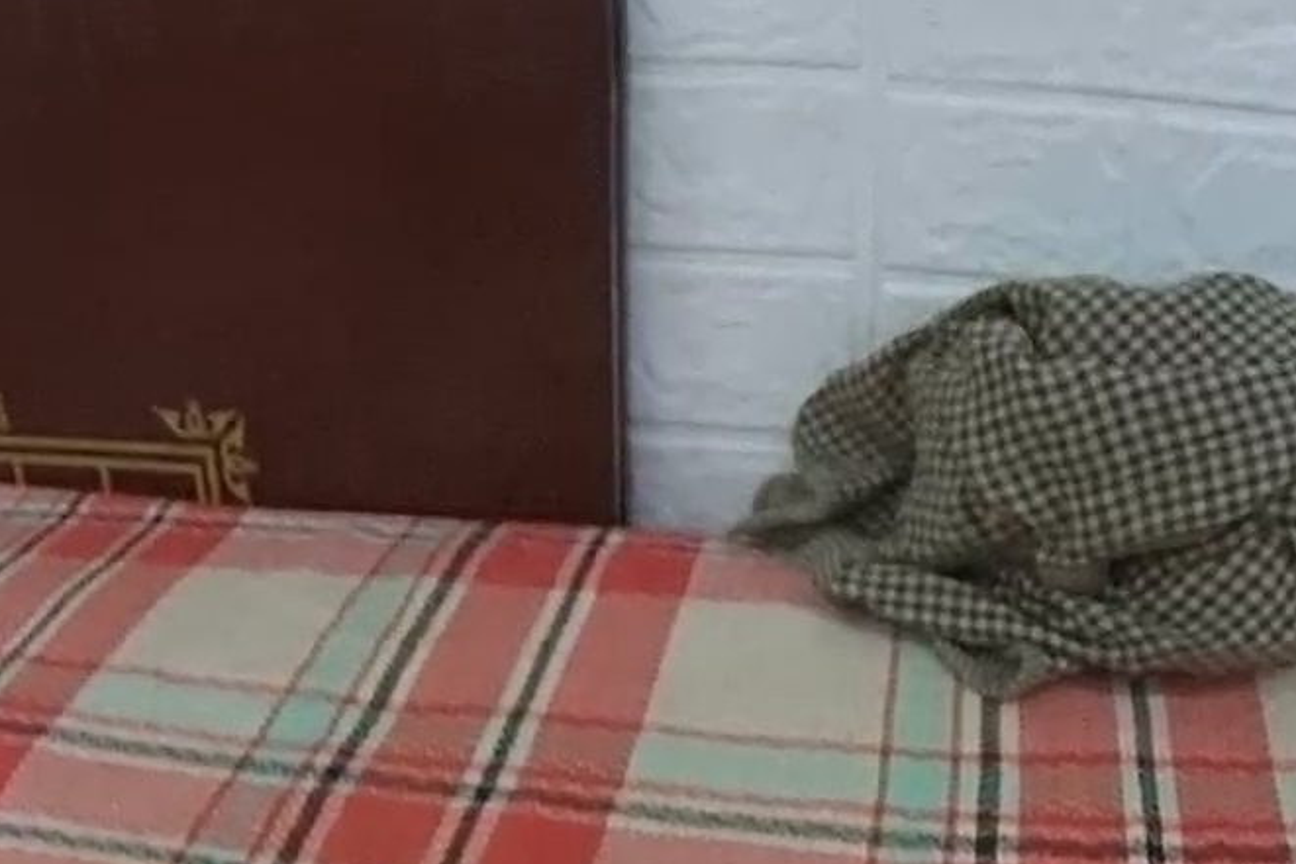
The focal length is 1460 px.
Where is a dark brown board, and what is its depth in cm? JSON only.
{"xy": [42, 210], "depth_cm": 55.7}
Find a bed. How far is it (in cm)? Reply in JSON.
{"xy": [591, 800], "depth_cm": 43.5}
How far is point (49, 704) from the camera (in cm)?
45.8
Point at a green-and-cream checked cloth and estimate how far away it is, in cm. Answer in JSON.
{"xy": [1130, 484], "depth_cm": 45.1}
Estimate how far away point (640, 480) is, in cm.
60.8
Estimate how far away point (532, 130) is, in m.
0.530
